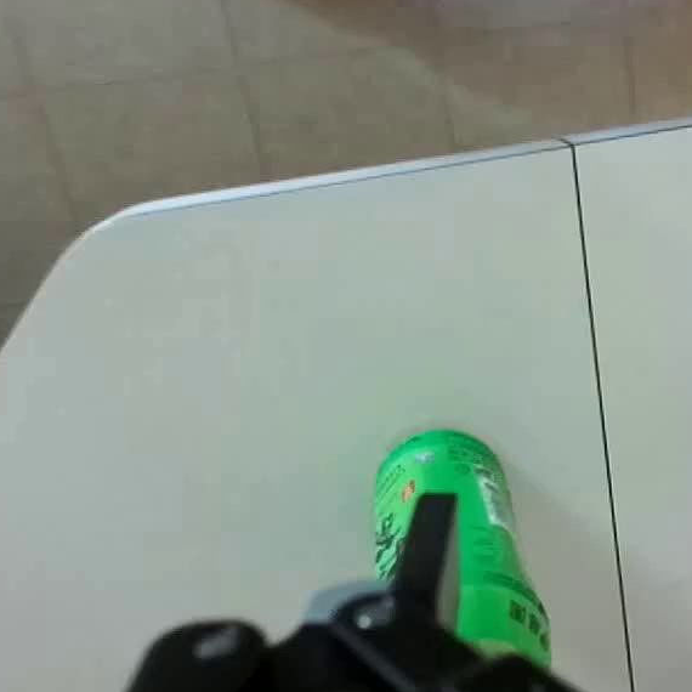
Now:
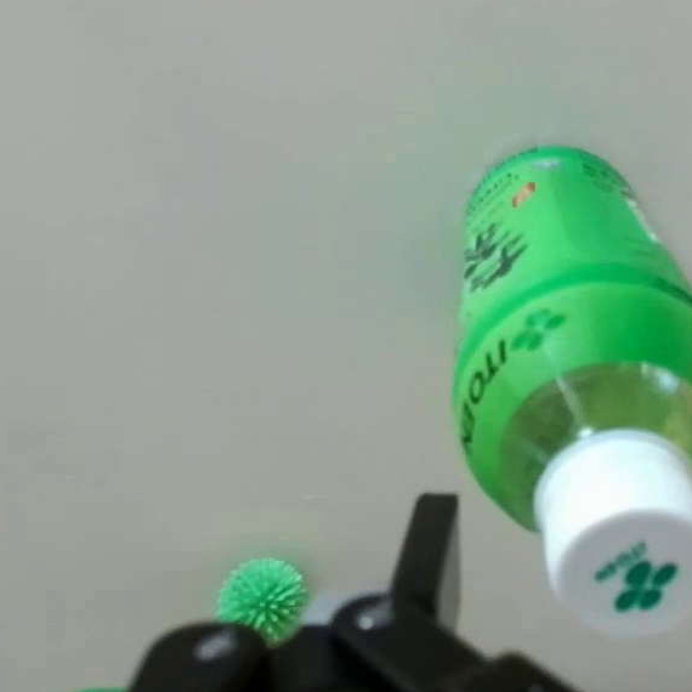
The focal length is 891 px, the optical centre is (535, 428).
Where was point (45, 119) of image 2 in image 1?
[64, 473]
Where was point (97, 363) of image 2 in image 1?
[120, 630]
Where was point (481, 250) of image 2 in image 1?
[384, 537]
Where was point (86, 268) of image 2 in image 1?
[105, 566]
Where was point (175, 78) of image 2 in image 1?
[154, 430]
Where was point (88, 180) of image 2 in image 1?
[99, 507]
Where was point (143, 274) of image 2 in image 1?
[147, 562]
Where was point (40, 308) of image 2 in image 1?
[73, 600]
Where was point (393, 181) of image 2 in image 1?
[320, 468]
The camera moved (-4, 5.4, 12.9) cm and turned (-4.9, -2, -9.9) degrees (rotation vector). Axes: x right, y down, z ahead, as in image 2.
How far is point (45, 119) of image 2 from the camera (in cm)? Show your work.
Match in image 1: (64, 473)
Lens distortion: small
Without the rotation = (64, 473) rotated by (4.9, 2, 9.9) degrees = (107, 319)
Disparity in y = 319 - 119 = 200 px
Pixels from centre = 319 - 428 = -109 px
Depth = (focal length · move down - pixels from centre · move ahead) / disparity = (891 · 5.4 - (-109) · 12.9) / 200 = (4811.4 - (-1406.1)) / 200 = 6217.5 / 200 = 31.1 cm
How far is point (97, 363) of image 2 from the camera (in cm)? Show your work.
Match in image 1: (120, 630)
Lens distortion: small
Without the rotation = (120, 630) rotated by (4.9, 2, 9.9) degrees = (141, 480)
Disparity in y = 480 - 363 = 117 px
Pixels from centre = 480 - 428 = 52 px
Depth = (focal length · move down - pixels from centre · move ahead) / disparity = (891 · 5.4 - 52 · 12.9) / 117 = (4811.4 - 670.8) / 117 = 4140.6 / 117 = 35.4 cm
